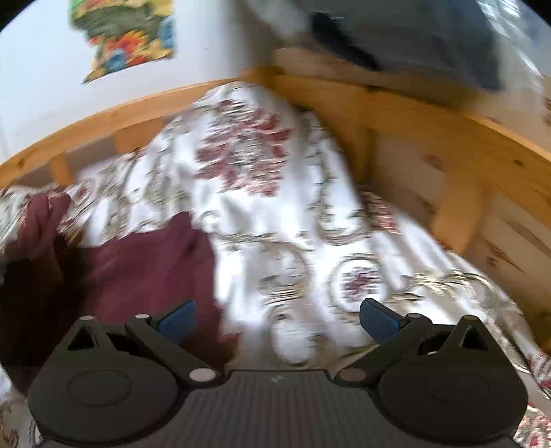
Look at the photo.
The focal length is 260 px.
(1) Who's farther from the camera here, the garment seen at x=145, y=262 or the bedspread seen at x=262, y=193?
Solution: The bedspread.
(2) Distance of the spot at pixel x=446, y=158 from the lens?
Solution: That's 20.8 cm.
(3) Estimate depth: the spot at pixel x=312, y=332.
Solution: 18.9 cm.
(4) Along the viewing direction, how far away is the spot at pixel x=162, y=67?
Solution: I'd estimate 45.2 cm.
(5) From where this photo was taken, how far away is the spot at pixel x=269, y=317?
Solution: 20.6 cm, roughly.
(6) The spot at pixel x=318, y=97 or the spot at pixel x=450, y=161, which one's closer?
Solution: It looks like the spot at pixel x=450, y=161 is nearer.
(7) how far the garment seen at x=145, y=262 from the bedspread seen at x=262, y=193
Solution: ~17.8 cm
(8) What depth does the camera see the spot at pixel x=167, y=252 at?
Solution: Estimated at 28.4 cm.
